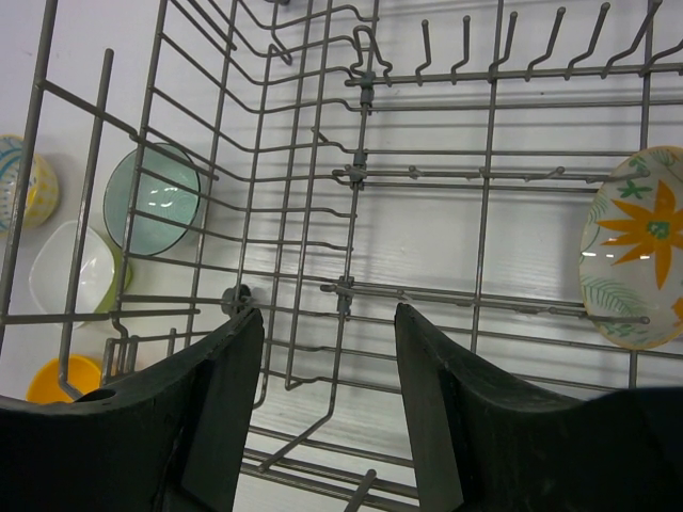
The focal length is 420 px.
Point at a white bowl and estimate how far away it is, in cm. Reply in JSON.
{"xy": [94, 269], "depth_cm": 46.9}
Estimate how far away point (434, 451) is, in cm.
8.5
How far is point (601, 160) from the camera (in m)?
0.332
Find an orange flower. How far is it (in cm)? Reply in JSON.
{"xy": [635, 251], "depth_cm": 29.5}
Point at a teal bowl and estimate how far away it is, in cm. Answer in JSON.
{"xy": [155, 197], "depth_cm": 44.5}
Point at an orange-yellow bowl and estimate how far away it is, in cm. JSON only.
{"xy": [45, 386], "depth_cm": 42.1}
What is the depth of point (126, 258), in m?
0.277
